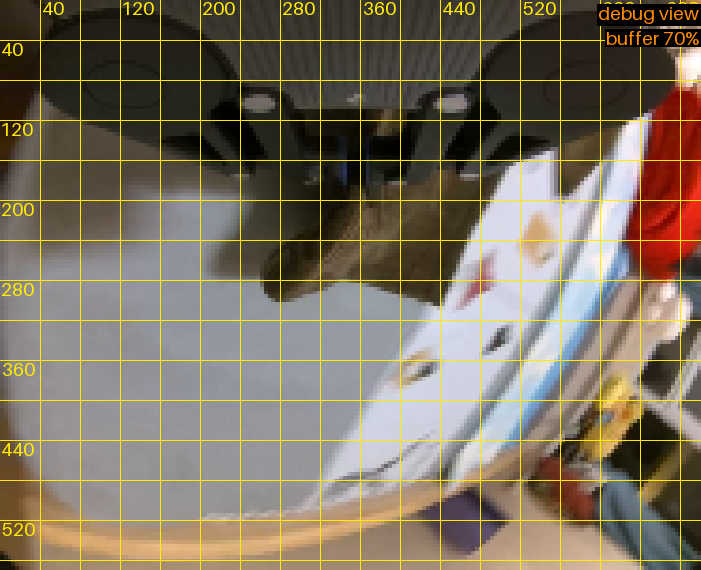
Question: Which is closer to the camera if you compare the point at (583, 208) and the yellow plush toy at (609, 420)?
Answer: point at (583, 208)

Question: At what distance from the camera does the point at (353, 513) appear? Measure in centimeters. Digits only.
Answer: 44.4

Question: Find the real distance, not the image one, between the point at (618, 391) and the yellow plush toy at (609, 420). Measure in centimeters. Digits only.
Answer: 14.1

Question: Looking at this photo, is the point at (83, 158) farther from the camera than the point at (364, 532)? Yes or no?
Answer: no

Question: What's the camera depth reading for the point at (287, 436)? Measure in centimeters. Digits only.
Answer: 31.6

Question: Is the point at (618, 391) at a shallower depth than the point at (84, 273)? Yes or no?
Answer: no

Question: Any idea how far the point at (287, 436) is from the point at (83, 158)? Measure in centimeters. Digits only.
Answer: 31.4

